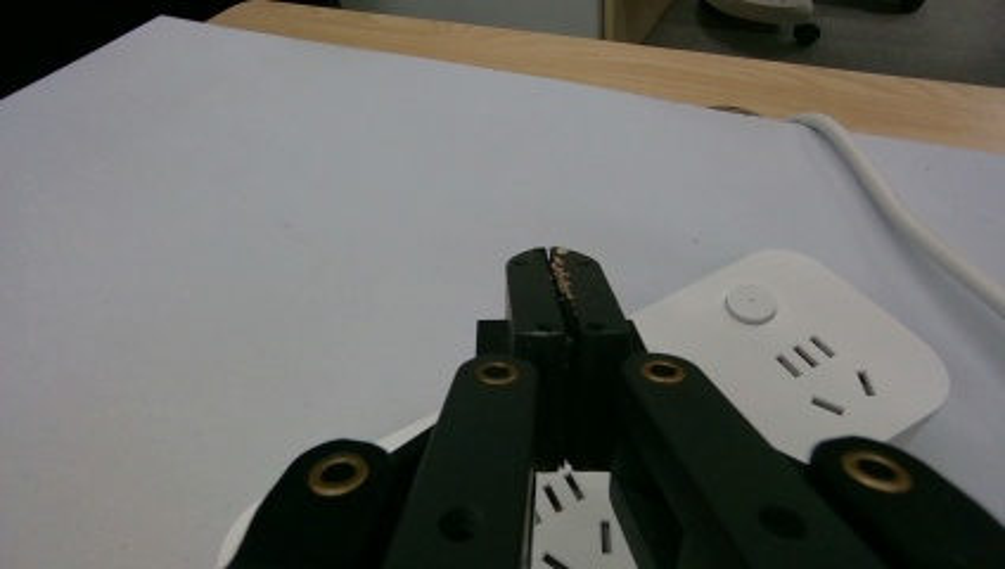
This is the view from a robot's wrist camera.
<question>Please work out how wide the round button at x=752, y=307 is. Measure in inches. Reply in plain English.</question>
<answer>The width of the round button at x=752, y=307 is 0.6 inches.</answer>
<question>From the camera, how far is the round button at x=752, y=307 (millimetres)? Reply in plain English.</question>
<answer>The distance between the lens and the round button at x=752, y=307 is 168 millimetres.</answer>
